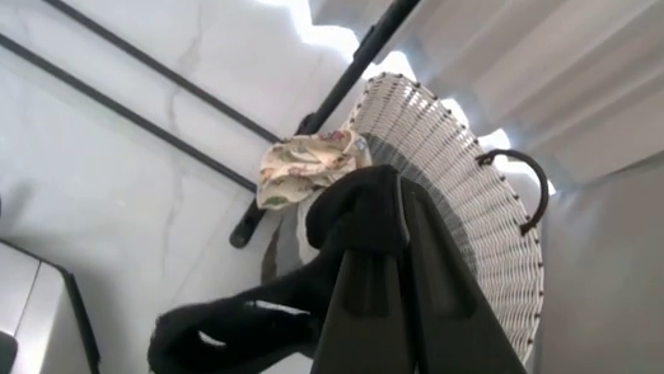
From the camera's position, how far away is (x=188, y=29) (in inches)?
41.77

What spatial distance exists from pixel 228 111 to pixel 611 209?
116.5 cm

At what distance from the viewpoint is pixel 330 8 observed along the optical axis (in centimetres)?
122.3

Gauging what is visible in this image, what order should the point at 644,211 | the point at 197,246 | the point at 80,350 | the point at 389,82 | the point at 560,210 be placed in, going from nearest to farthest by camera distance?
the point at 80,350, the point at 389,82, the point at 197,246, the point at 644,211, the point at 560,210

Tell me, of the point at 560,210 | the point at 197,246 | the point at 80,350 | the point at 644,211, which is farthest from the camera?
the point at 560,210

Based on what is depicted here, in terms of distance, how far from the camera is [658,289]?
0.98 meters

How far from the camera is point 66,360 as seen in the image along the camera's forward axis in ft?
1.70

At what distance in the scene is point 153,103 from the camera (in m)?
0.95

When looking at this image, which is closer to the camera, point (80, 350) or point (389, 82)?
point (80, 350)

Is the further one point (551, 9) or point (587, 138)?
point (587, 138)

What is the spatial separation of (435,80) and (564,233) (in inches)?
26.18

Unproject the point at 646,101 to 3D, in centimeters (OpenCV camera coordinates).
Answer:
(86.4, -23.7, 106.4)

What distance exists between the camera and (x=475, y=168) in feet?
2.29

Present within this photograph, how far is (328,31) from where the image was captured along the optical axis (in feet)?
4.16

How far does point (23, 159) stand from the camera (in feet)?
2.64

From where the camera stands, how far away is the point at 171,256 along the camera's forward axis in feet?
2.80

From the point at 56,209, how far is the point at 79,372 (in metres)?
0.39

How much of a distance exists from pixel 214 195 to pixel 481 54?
0.82 m

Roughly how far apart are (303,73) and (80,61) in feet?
1.73

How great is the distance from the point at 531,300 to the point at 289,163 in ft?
1.41

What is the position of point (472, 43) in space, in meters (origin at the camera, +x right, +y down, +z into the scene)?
(0.392, -0.396, 1.121)

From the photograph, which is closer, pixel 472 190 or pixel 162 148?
pixel 472 190

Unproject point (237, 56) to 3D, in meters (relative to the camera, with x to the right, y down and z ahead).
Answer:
(-0.243, -0.339, 1.095)
